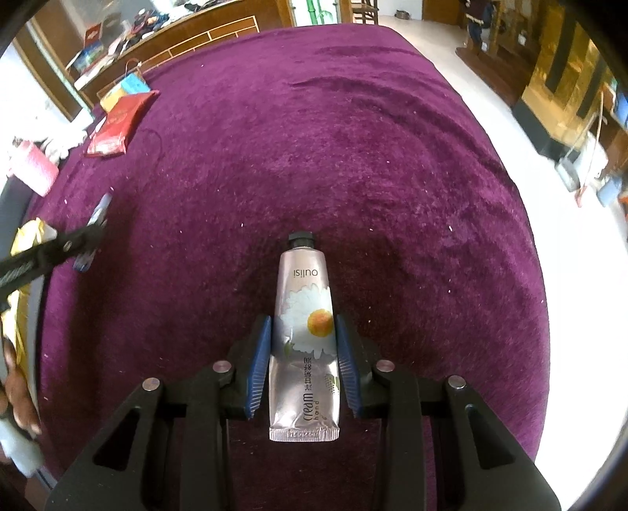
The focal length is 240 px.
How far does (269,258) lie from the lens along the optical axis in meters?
0.153

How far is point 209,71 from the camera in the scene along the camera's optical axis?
29.0 centimetres

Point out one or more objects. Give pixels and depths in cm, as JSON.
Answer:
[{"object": "hand-cream tube", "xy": [304, 337], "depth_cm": 10.7}]

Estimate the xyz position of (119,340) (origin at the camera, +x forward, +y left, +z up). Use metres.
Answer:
(0.144, 0.147, -0.066)

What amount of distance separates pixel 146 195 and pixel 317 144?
0.550ft

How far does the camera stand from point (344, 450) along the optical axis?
4.02 inches

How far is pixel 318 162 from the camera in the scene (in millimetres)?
178

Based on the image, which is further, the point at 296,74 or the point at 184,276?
the point at 296,74

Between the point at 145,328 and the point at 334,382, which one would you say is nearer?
the point at 334,382

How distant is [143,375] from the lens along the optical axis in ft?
0.433

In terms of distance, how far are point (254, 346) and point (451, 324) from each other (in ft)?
0.364

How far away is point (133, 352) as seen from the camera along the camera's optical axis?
0.139 metres

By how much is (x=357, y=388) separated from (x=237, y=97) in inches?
11.93

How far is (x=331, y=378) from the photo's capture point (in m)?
0.099

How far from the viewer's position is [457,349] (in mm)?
113

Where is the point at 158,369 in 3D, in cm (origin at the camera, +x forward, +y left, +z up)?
(13.3, 10.0, -7.8)

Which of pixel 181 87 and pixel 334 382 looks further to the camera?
pixel 181 87

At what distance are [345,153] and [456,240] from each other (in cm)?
10.8
